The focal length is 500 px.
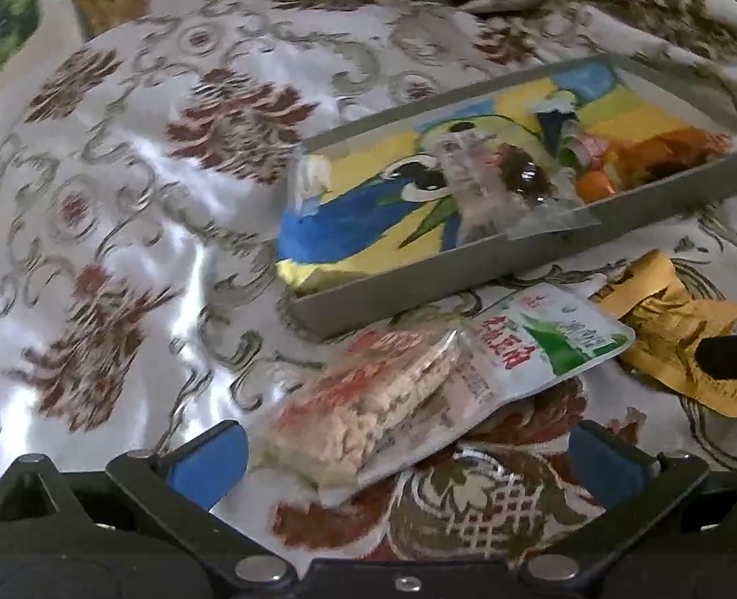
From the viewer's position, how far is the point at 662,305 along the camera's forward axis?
0.213 meters

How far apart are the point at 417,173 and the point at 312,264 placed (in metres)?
0.146

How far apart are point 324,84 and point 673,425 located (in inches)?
19.54

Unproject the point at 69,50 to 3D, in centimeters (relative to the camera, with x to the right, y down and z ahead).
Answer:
(-61.4, -49.8, 78.2)

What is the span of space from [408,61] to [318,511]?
19.90 inches

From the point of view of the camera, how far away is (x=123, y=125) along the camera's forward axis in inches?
19.50

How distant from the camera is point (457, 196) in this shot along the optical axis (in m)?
0.326

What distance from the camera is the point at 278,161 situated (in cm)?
47.9

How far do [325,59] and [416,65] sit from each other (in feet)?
0.358

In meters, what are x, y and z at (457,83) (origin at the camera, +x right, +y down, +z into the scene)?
(0.097, -0.246, 0.522)

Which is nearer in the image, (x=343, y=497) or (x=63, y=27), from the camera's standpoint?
(x=343, y=497)

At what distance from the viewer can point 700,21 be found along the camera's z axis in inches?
15.06

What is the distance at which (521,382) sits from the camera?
20.4 cm

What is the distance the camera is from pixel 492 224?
29.9cm

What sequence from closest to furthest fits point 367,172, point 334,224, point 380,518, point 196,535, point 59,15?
1. point 196,535
2. point 380,518
3. point 334,224
4. point 367,172
5. point 59,15

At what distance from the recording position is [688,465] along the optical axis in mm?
79

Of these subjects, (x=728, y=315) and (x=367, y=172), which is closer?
(x=728, y=315)

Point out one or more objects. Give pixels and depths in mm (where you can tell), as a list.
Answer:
- cloth [102, 217]: 432 mm
- shallow grey box [536, 251]: 286 mm
- yellow packet [689, 338]
